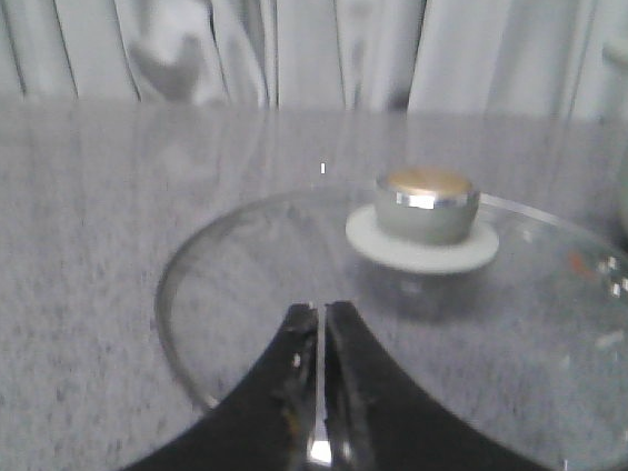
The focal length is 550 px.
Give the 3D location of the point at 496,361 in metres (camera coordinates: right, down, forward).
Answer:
(0.077, 0.053, 0.234)

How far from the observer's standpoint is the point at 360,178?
425 millimetres

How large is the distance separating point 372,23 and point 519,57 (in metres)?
0.16

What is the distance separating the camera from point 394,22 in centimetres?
57.9

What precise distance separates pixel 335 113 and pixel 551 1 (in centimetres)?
25.2

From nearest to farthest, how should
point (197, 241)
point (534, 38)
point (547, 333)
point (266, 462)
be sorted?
point (266, 462) < point (547, 333) < point (197, 241) < point (534, 38)

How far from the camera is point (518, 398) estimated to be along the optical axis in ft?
0.71

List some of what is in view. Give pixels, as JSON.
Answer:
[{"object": "glass lid", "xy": [430, 336]}]

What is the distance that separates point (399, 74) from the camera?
24.03 inches

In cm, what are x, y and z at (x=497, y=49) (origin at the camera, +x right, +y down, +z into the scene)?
(19.6, -19.9, 57.9)

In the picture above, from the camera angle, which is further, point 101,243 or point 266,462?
point 101,243

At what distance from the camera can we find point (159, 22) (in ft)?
1.95

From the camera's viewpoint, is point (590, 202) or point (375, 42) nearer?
point (590, 202)

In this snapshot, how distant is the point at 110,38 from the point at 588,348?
557 millimetres

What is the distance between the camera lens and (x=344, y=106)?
0.64 m

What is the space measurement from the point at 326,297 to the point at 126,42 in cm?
45.0

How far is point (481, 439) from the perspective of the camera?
0.07 m

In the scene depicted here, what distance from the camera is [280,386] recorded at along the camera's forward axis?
0.268 ft
